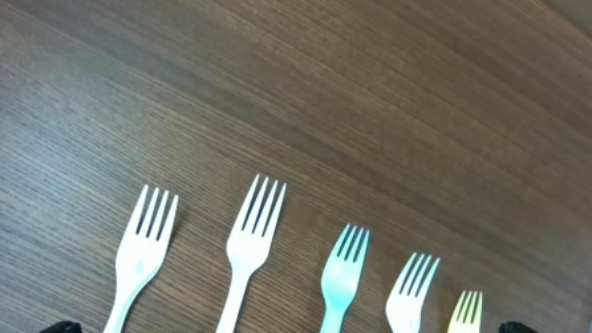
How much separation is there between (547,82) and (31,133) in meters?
0.405

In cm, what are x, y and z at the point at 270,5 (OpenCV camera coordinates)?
(-1.9, -11.9, 32.7)

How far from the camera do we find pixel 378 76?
1.106ft

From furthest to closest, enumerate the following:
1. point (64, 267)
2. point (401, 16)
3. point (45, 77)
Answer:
point (401, 16) > point (45, 77) > point (64, 267)

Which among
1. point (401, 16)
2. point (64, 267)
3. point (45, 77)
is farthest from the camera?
point (401, 16)

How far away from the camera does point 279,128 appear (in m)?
0.304

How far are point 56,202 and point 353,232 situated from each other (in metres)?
0.190

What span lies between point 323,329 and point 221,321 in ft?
0.218

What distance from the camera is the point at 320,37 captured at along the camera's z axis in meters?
0.332

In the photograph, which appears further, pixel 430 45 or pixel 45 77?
pixel 430 45

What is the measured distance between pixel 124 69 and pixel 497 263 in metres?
0.302

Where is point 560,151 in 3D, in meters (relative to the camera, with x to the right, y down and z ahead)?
(0.226, -0.012, 0.368)

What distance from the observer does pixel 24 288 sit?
23.8 centimetres

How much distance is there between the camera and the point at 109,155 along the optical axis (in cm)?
26.9

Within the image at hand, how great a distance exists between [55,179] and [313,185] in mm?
163

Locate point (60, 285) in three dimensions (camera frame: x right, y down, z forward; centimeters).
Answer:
(-13.6, 6.9, 24.3)

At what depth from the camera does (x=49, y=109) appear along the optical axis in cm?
26.6

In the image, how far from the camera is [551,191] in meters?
0.355

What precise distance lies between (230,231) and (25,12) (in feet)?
0.628

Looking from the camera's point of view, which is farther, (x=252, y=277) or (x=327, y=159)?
(x=327, y=159)

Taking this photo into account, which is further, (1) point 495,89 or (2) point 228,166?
(1) point 495,89

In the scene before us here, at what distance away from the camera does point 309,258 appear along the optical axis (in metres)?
0.287

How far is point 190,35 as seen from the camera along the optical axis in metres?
0.304
